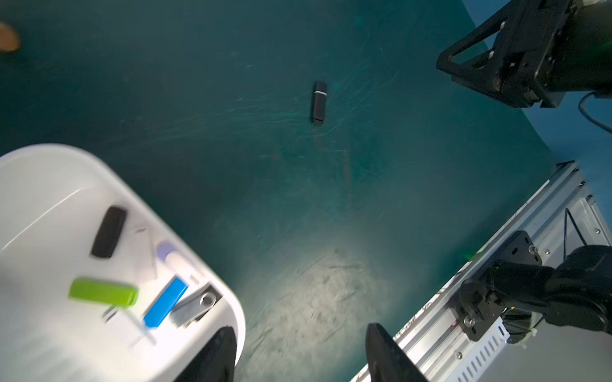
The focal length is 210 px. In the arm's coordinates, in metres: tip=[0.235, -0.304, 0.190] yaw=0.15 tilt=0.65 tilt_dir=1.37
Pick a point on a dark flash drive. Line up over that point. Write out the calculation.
Dark flash drive: pixel (319, 96)
Spot straight below the gripper: (266, 262)
Error right in the image ≈ 0.068 m
Error up in the image ≈ 0.211 m
Image right, in the arm's axes = (cos(yaw), sin(yaw)) = (cos(0.15), sin(0.15)) = (0.989, 0.149)
Image up, in the arm's axes = (-sin(yaw), cos(yaw)) = (-0.149, 0.989)
Move = error right * image right + error up * image up = 0.068 * (0.989, 0.149) + 0.211 * (-0.149, 0.989) = (0.036, 0.219) m
New position = tip + move = (0.235, -0.304) + (0.036, 0.219) = (0.271, -0.085) m
Distance to move = sqrt(0.036^2 + 0.219^2) = 0.222 m
Lined up already (within 0.02 m)? 0.222 >= 0.02, so no
